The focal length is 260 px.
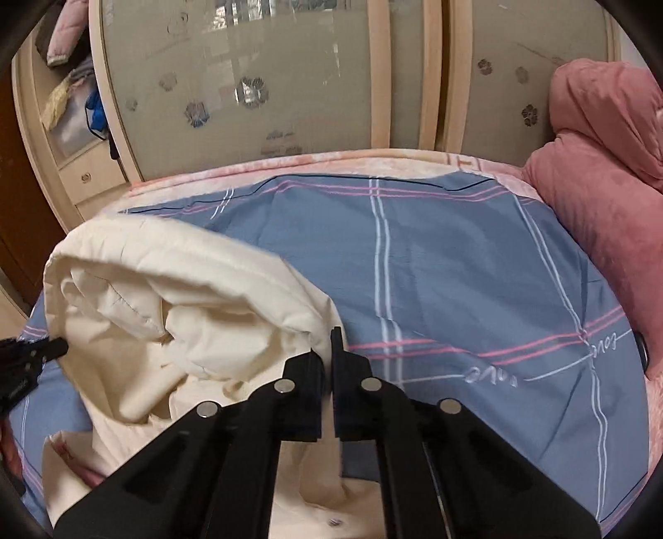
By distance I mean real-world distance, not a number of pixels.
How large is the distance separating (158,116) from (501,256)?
0.877 metres

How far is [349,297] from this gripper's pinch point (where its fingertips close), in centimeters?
17.0

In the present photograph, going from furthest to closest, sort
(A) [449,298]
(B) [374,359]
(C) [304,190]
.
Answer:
(C) [304,190] → (A) [449,298] → (B) [374,359]

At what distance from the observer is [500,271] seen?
31.1 cm

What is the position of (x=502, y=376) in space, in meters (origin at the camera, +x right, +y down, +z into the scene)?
(0.187, 0.114, 0.207)

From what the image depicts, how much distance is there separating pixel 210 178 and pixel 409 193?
18.81 inches

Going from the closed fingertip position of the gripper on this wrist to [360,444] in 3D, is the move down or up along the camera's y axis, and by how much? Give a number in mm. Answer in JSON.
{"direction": "down", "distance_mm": 117}

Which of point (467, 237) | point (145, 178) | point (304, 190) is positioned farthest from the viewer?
point (145, 178)

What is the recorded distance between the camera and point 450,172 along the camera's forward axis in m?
0.497

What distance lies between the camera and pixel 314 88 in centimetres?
51.3

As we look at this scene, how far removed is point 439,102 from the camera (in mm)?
546

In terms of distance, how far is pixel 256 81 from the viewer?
488 mm

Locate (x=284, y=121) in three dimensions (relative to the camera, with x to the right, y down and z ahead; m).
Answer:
(-0.110, -0.387, 0.578)

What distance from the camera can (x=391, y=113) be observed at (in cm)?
58.3

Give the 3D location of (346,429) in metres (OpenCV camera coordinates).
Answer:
(0.006, 0.047, 0.065)

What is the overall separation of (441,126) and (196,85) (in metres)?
0.690

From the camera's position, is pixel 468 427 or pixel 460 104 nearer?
pixel 468 427

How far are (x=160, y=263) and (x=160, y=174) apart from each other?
2.462 feet

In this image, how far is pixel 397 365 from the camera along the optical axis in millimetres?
235

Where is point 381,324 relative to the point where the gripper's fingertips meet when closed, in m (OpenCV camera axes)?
(0.058, 0.022, 0.140)

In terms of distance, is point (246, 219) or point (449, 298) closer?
point (449, 298)

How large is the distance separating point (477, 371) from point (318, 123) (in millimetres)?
636

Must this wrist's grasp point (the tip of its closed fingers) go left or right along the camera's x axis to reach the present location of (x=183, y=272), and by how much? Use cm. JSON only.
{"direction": "left", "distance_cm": 7.6}

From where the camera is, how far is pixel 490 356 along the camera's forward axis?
0.227 meters

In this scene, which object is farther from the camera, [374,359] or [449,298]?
[449,298]

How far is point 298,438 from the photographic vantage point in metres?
0.064

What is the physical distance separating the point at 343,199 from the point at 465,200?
0.239m
